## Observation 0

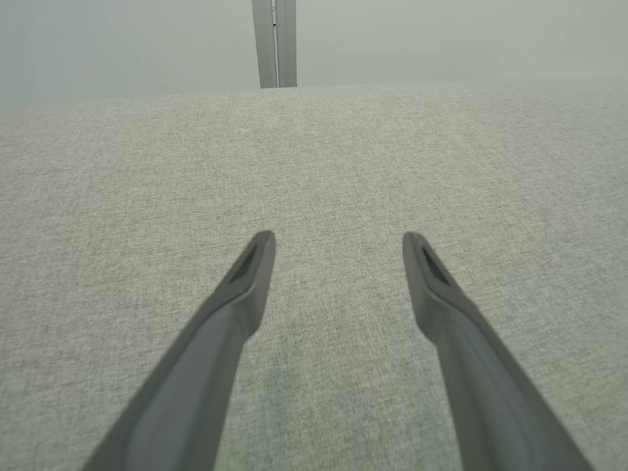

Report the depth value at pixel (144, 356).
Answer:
13 cm
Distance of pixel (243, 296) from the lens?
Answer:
8 cm
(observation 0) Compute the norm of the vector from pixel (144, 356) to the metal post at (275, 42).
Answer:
60 cm
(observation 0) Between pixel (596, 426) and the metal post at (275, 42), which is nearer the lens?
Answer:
pixel (596, 426)
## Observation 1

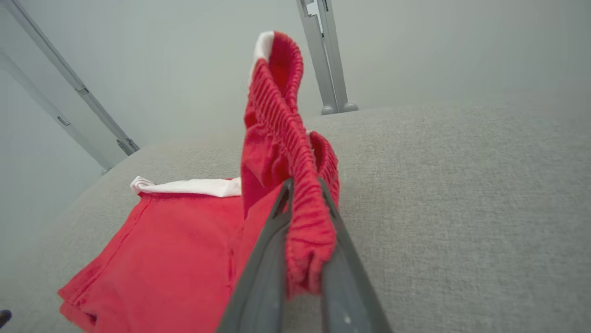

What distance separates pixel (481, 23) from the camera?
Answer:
43 cm
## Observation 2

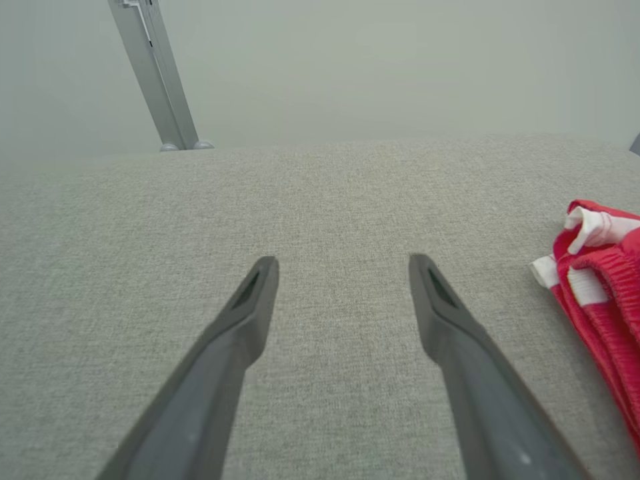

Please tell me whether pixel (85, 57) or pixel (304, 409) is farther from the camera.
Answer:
pixel (85, 57)
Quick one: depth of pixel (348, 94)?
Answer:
58 cm
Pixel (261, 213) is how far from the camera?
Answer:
25 cm
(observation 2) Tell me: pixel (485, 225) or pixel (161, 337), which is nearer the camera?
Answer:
pixel (161, 337)
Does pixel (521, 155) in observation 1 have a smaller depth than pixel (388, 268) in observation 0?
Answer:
no
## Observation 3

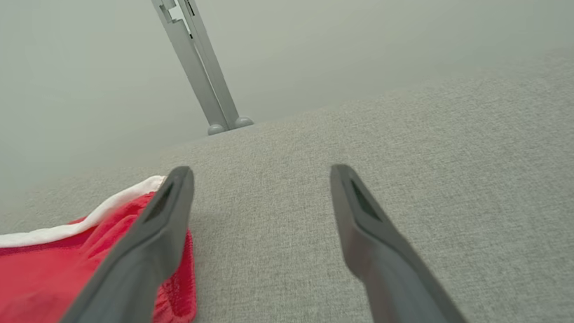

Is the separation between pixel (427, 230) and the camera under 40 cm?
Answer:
yes
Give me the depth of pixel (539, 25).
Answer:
61 cm
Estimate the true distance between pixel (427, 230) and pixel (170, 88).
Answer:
62 cm
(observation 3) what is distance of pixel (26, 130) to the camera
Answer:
77 cm
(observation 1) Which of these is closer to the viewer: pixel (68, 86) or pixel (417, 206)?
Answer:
pixel (417, 206)
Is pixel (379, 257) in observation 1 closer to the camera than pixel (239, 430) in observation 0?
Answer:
no
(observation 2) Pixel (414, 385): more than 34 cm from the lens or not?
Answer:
no
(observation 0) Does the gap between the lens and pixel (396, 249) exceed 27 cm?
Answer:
no
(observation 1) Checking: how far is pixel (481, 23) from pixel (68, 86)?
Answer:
137 cm
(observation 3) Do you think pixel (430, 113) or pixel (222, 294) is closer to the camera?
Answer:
pixel (222, 294)
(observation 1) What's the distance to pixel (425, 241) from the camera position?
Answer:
16 cm
